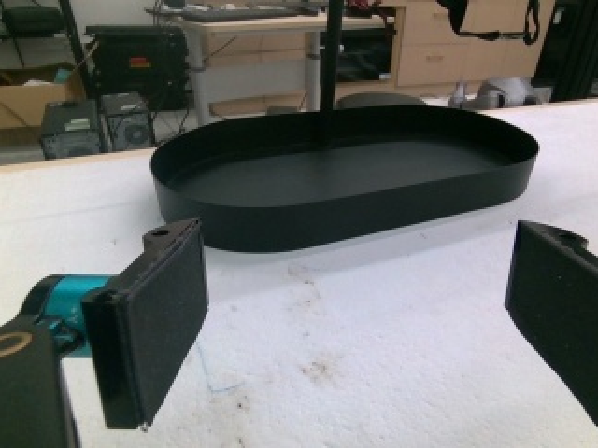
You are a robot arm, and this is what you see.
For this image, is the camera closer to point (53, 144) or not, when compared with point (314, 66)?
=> Yes.
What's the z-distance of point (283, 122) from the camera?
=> ~36.1 cm.
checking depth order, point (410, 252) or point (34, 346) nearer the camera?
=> Point (34, 346).
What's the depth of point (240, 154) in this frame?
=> ~35.7 cm.
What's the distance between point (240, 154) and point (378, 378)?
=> ~24.3 cm.
